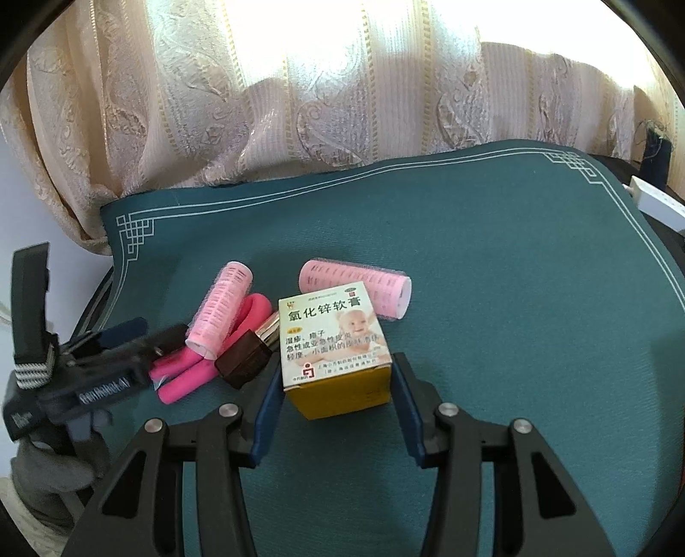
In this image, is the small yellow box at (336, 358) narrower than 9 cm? yes
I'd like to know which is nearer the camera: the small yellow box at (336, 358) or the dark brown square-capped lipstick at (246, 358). The small yellow box is closer to the camera.
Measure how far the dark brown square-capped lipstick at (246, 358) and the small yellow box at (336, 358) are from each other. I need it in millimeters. Just about 76 mm.
